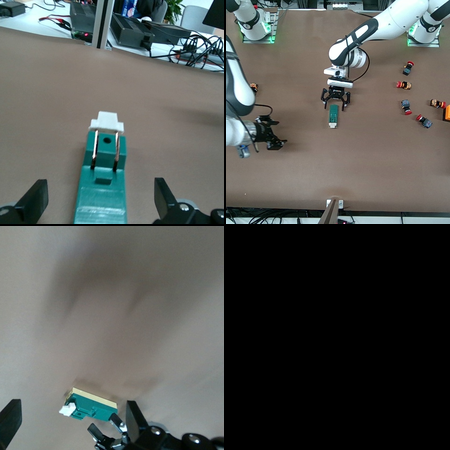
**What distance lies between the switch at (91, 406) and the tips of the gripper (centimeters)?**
25.2

